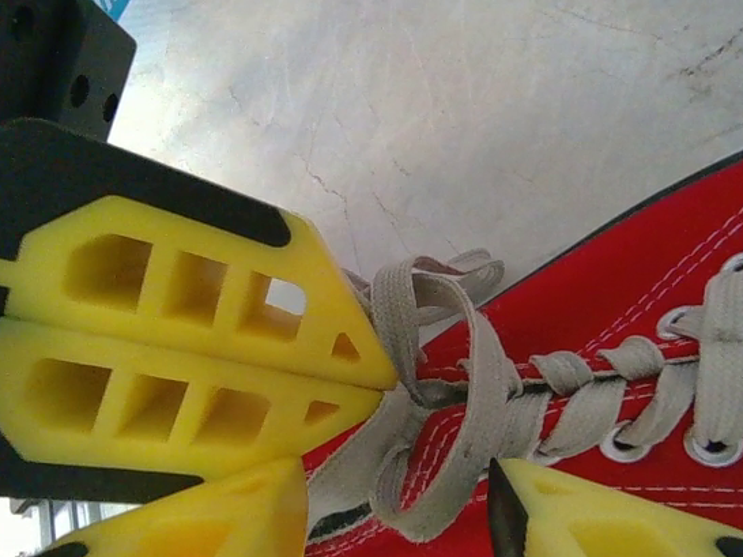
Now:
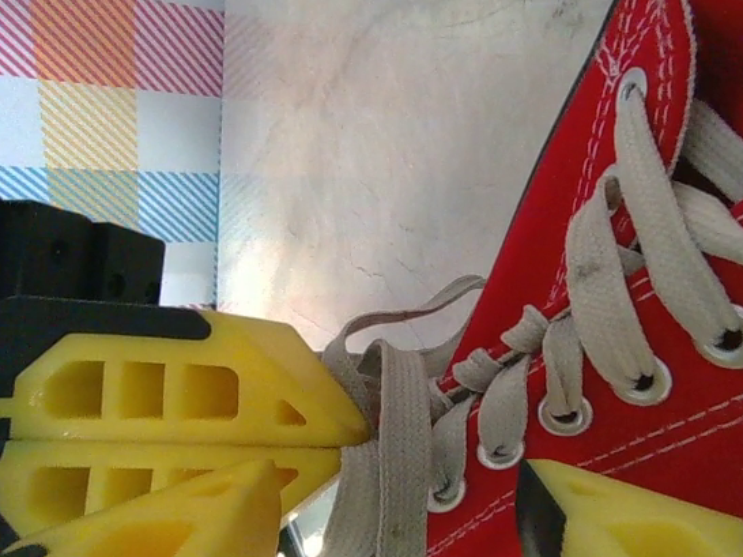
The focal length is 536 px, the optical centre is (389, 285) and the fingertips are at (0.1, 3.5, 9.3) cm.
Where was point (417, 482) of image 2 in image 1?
[488, 452]
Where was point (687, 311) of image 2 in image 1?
out of view
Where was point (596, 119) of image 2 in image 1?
out of view
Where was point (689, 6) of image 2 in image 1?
out of view
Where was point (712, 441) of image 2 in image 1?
out of view
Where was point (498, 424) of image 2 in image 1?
[577, 432]
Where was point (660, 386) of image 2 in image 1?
[729, 455]
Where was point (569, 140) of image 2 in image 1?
[701, 203]
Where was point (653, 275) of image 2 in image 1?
out of view
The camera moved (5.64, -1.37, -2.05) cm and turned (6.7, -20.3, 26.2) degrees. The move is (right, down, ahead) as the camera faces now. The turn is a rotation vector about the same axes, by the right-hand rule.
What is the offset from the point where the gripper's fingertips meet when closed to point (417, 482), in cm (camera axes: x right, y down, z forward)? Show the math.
In image 1: (488, 452)
Lens distortion: small
With the camera's turn undone = (488, 452) rotated by (-6.7, 20.3, -26.2) degrees = (811, 433)
Parallax in x = 811 - 417 = 394 px
Pixels from centre = 811 - 389 = 422 px
Depth = (focal length * move right - pixels from centre * move ahead) / parallax = (536 * 5.64 - 422 * (-2.05)) / 394 = (3023.04 - (-865.1)) / 394 = 3888.14 / 394 = 9.9 cm
Right of the camera = (x - centre x) * depth / focal length = (417 - 389) * 9.9 / 536 = 0.5 cm
Down from the camera = (y - centre y) * depth / focal length = (482 - 285) * 9.9 / 536 = 3.6 cm
From the fingertips = (right, down, depth) - fingertips = (0.5, 3.6, 9.9) - (0.1, 3.5, 9.3) = (0.4, 0.1, 0.6) cm
Between the fingers? yes
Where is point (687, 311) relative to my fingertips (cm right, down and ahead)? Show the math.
In image 1: out of view, so can't triangulate
Depth by eye: about 7.8 cm
Right of the camera = (x - centre x) * depth / focal length = (687 - 389) * 7.8 / 536 = 4.3 cm
Down from the camera = (y - centre y) * depth / focal length = (311 - 285) * 7.8 / 536 = 0.4 cm
From the fingertips = (right, down, depth) - fingertips = (4.3, 0.4, 7.8) - (0.1, 3.5, 9.3) = (4.2, -3.1, -1.5) cm
Between the fingers? no
